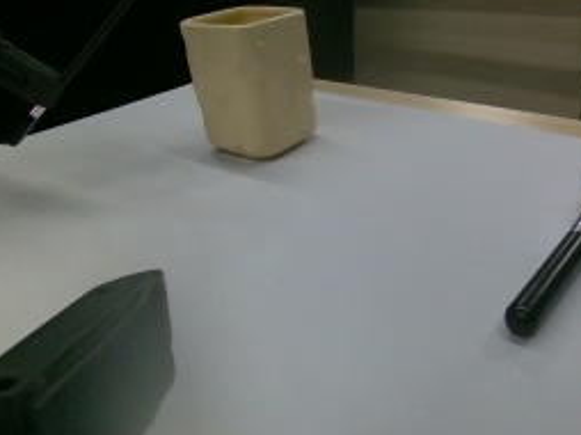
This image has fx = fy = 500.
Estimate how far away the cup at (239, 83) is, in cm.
41.5
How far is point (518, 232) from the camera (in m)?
0.31
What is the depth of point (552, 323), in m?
0.24
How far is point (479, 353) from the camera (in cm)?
22.8
